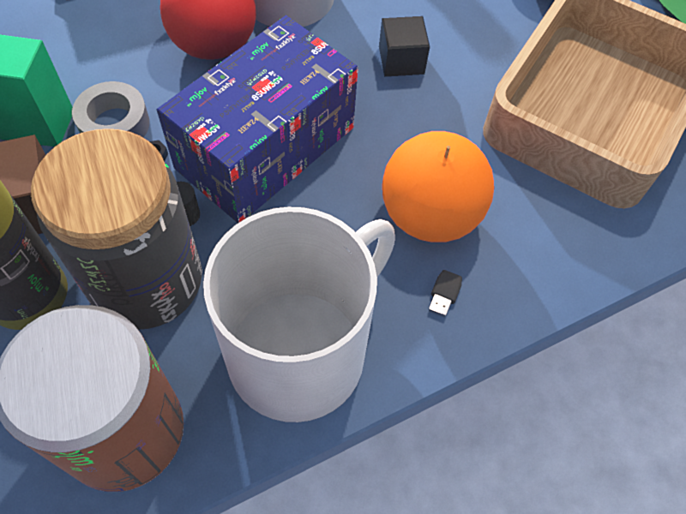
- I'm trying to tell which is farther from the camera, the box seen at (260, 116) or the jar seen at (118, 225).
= box
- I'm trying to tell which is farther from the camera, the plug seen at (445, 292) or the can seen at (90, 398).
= plug
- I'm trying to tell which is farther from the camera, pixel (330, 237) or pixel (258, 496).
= pixel (258, 496)
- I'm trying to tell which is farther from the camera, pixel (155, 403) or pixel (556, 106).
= pixel (556, 106)
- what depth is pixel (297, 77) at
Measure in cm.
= 48.5
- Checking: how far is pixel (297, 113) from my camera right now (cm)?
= 47.1
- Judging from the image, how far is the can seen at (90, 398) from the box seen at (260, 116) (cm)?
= 21.8
